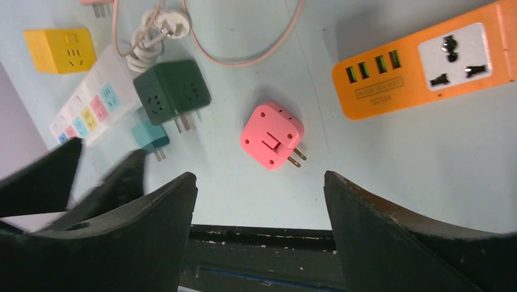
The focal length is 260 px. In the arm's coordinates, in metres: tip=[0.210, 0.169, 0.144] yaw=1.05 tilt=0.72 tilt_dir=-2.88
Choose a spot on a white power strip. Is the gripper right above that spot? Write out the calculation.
White power strip: at (105, 100)
Going straight down, the gripper lands at: (331, 120)
Gap right in the image ≈ -0.318 m
Gap up in the image ≈ -0.011 m (as if seen from straight overhead; perspective puts the point's pixel above the landing spot)
Image right, in the arm's axes = (cos(yaw), sin(yaw)) = (cos(1.05), sin(1.05)) = (0.498, 0.867)
Image up, in the arm's axes = (-sin(yaw), cos(yaw)) = (-0.867, 0.498)
Move = gap right × image right + gap up × image up = -0.318 × (0.498, 0.867) + (-0.011) × (-0.867, 0.498) = (-0.149, -0.281) m
New position = tip + move = (0.210, 0.169) + (-0.149, -0.281) = (0.061, -0.112) m
Length of the move = √((-0.149)² + (-0.281)²) = 0.318 m
Lined up (within 0.02 m)? 0.318 ≥ 0.02, so no
